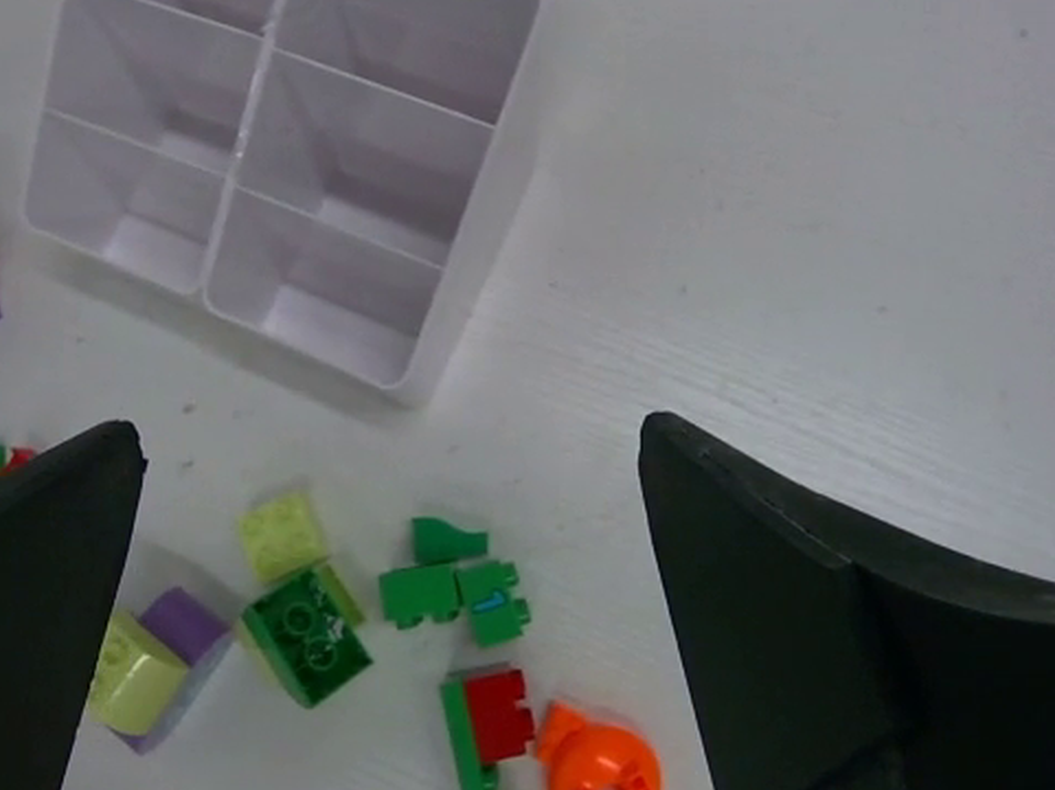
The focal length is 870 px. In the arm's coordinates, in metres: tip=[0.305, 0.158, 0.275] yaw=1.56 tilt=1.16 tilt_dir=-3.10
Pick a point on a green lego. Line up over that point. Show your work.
Green lego: at (441, 543)
Going straight down, the gripper lands at: (482, 524)
Offset right in the image ≈ -0.017 m
Offset up in the image ≈ -0.008 m
Image right, in the arm's axes = (cos(yaw), sin(yaw)) = (cos(1.56), sin(1.56)) = (0.011, 1.000)
Image up, in the arm's axes = (-sin(yaw), cos(yaw)) = (-1.000, 0.011)
Move = offset right × image right + offset up × image up = -0.017 × (0.011, 1.000) + (-0.008) × (-1.000, 0.011) = (0.008, -0.017) m
New position = tip + move = (0.305, 0.158) + (0.008, -0.017) = (0.313, 0.141) m
Length of the move = √(0.008² + (-0.017)²) = 0.019 m
Lined up before the move (within 0.02 m)? 0.019 < 0.02, so yes
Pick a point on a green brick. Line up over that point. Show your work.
Green brick: at (299, 626)
Going straight down, the gripper lands at: (482, 524)
Offset right in the image ≈ -0.075 m
Offset up in the image ≈ -0.042 m
Image right, in the arm's axes = (cos(yaw), sin(yaw)) = (cos(1.56), sin(1.56)) = (0.011, 1.000)
Image up, in the arm's axes = (-sin(yaw), cos(yaw)) = (-1.000, 0.011)
Move = offset right × image right + offset up × image up = -0.075 × (0.011, 1.000) + (-0.042) × (-1.000, 0.011) = (0.041, -0.075) m
New position = tip + move = (0.305, 0.158) + (0.041, -0.075) = (0.346, 0.083) m
Length of the move = √(0.041² + (-0.075)²) = 0.085 m
Lined up before the move (within 0.02 m)? 0.085 ≥ 0.02, so no
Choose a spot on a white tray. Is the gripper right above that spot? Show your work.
White tray: at (275, 137)
Going straight down, the gripper lands at: (482, 524)
Offset right in the image ≈ -0.075 m
Offset up in the image ≈ 0.152 m
Image right, in the arm's axes = (cos(yaw), sin(yaw)) = (cos(1.56), sin(1.56)) = (0.011, 1.000)
Image up, in the arm's axes = (-sin(yaw), cos(yaw)) = (-1.000, 0.011)
Move = offset right × image right + offset up × image up = -0.075 × (0.011, 1.000) + 0.152 × (-1.000, 0.011) = (-0.153, -0.073) m
New position = tip + move = (0.305, 0.158) + (-0.153, -0.073) = (0.152, 0.085) m
Length of the move = √((-0.153)² + (-0.073)²) = 0.170 m
Lined up (within 0.02 m)? 0.170 ≥ 0.02, so no
